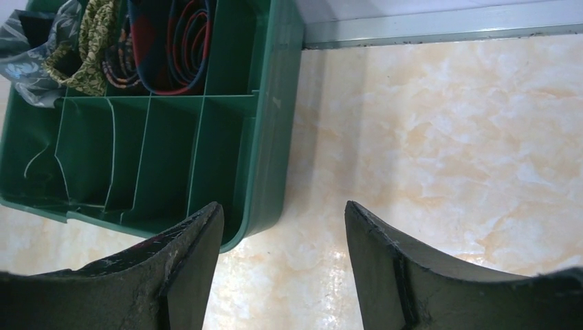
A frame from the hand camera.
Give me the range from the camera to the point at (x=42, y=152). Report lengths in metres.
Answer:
approx. 0.339 m
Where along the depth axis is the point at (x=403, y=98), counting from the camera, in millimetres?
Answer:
approx. 252 mm
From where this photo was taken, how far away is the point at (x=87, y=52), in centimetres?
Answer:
approx. 29.2 cm
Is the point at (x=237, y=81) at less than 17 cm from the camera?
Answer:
no
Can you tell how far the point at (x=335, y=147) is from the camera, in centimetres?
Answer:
approx. 26.9 cm
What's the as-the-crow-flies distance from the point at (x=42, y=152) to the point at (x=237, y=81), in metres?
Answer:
approx. 0.252 m
